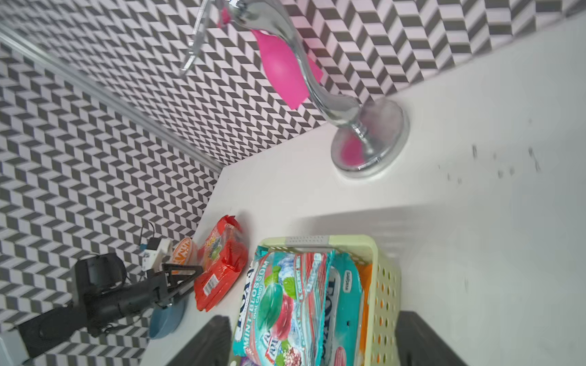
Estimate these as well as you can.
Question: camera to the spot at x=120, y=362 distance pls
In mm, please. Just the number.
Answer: 618

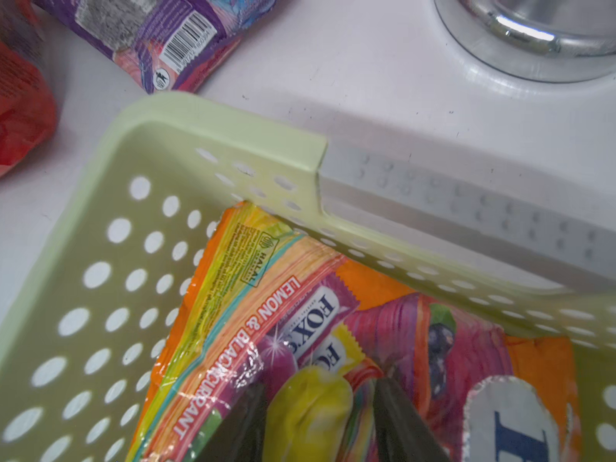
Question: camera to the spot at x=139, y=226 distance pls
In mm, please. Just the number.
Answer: 102

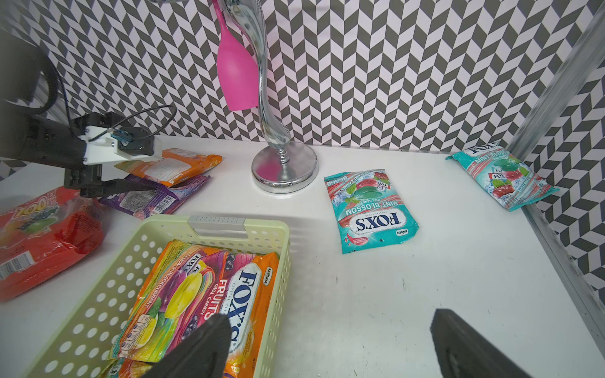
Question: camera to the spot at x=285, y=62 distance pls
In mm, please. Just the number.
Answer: 432

